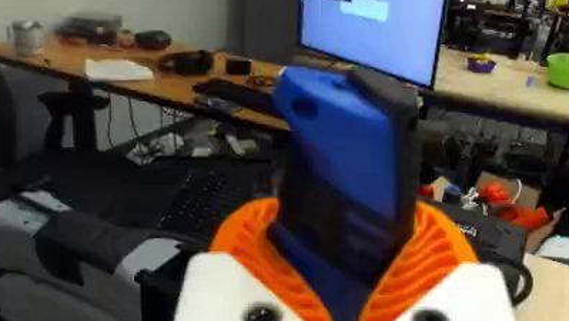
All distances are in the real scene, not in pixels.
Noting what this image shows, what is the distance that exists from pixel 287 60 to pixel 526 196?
7.274ft

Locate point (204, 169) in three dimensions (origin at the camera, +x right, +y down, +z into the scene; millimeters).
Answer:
(-155, 17, 1039)

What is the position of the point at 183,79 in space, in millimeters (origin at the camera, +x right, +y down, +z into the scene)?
(-348, -282, 1853)

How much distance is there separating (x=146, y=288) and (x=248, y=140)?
2.77 meters

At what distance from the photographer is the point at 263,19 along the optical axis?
10.586 ft

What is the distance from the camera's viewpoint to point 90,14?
2.41 metres

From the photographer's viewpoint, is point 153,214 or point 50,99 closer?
point 153,214

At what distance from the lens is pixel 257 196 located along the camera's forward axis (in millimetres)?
958

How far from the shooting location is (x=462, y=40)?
2.82 metres

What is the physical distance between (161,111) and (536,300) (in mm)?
2730

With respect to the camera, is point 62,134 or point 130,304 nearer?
point 130,304

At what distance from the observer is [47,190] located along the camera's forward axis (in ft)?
1.73

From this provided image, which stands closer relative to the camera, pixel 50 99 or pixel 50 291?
pixel 50 291

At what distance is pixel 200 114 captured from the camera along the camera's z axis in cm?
163.0

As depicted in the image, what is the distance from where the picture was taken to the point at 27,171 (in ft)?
5.91

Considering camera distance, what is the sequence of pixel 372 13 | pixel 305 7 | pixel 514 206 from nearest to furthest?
1. pixel 514 206
2. pixel 372 13
3. pixel 305 7

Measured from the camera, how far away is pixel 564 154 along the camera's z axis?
6.433ft

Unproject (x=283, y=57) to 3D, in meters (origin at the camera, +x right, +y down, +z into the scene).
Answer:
(-0.005, -0.631, 3.231)

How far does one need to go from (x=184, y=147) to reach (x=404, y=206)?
2911 mm

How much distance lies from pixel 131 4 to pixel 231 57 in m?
0.84

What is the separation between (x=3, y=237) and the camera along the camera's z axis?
47.5cm

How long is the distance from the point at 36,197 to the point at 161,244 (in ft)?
0.47

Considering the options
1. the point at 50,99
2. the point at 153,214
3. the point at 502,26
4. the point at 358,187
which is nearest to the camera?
the point at 358,187
